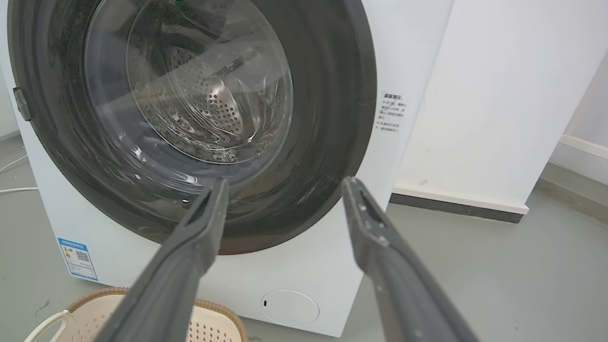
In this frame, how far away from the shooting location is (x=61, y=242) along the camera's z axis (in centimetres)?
57.1

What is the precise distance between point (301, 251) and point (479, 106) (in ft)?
2.526

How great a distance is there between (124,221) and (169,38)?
30.4 centimetres

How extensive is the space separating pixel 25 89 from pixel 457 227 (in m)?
1.192

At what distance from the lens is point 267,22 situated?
33.6 cm

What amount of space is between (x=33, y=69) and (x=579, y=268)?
1411mm

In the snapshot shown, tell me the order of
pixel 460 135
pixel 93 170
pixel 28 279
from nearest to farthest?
pixel 93 170
pixel 28 279
pixel 460 135

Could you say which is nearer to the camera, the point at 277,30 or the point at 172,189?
the point at 277,30

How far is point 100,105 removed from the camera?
16.57 inches

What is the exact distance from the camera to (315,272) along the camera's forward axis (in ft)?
1.729

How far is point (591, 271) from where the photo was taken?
92.1 centimetres

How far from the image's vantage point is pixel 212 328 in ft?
1.671

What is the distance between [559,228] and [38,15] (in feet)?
5.074

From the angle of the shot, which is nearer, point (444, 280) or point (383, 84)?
point (383, 84)

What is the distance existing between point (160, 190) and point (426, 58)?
0.421m

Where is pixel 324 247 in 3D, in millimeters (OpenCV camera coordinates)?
(34, 128, 496)

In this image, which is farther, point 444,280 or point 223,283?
point 444,280

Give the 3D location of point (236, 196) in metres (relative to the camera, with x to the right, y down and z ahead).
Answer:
(-0.104, 0.040, 0.444)

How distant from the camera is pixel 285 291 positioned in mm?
560

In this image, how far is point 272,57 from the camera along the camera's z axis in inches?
14.94

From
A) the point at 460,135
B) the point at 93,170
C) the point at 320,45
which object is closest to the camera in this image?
the point at 320,45

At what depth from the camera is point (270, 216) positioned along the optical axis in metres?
0.430

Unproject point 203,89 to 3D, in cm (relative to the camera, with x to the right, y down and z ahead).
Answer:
(-15.5, -12.6, 44.3)
